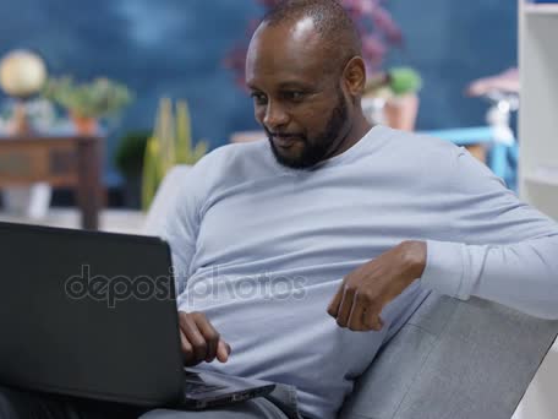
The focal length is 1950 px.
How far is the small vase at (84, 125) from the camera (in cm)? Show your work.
Endpoints: (71, 120), (97, 120)
Real size ≈ 11.6 cm
Size in pixels = 97 - 71 = 26 px
Distance from the camera = focal length × real size / size in pixels = 1950 × 11.6 / 26 = 870.0 cm
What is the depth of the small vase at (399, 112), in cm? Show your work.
Endpoints: (408, 93), (408, 131)
Real size ≈ 15.8 cm
Size in pixels = 131 - 93 = 38 px
Distance from the camera = focal length × real size / size in pixels = 1950 × 15.8 / 38 = 810.8 cm
